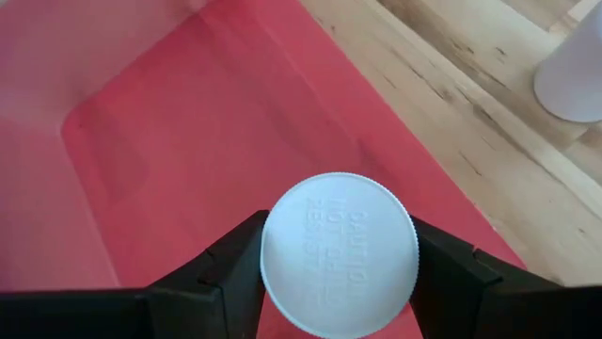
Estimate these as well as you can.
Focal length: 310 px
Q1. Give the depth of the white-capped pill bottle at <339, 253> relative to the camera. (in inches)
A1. Maybe 3.3 in.

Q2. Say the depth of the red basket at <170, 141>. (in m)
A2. It's about 0.205 m away.

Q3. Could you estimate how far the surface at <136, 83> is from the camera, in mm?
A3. It's about 219 mm away.

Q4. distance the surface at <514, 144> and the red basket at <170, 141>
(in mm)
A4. roughly 204 mm

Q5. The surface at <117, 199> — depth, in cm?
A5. 20.5 cm or so.

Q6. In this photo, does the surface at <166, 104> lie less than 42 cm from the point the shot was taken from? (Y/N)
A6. Y.

